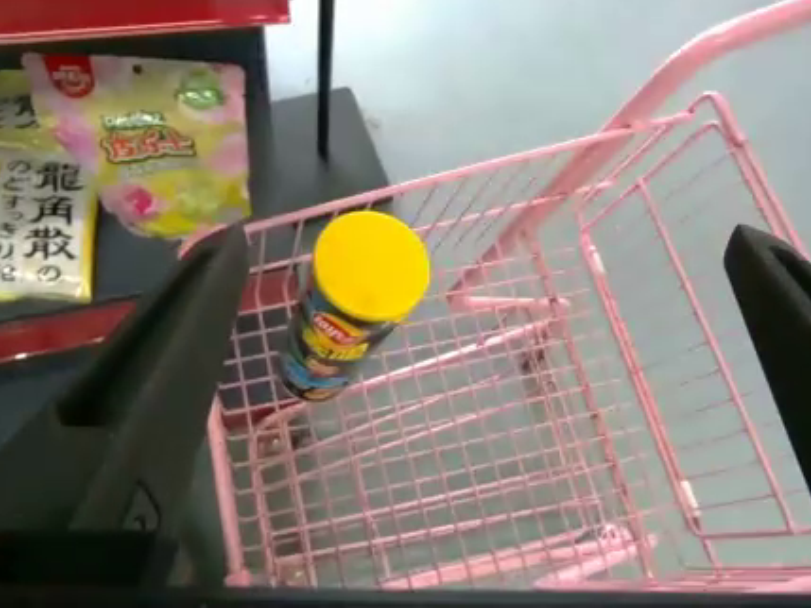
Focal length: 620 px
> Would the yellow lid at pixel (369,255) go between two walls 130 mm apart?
Yes.
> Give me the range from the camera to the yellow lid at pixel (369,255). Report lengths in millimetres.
The camera is 352 mm from the yellow lid at pixel (369,255).
